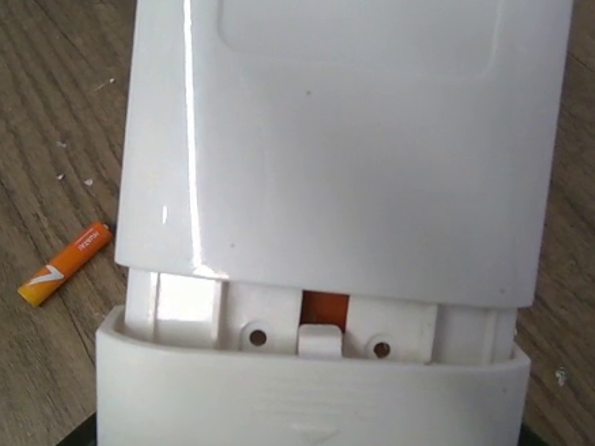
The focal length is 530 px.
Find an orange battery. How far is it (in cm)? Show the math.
Position in the image: (41, 286)
Opposite edges: (25, 300), (106, 227)
Size in pixels = √((106 − 25)² + (300 − 227)²) = 109 px
Actual size ≈ 4.3 cm
Distance = focal length × actual size ÷ size in pixels = 530 × 4.3 ÷ 109 = 20.9 cm
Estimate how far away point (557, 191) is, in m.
0.26
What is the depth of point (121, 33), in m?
0.28
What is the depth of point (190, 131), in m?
0.06
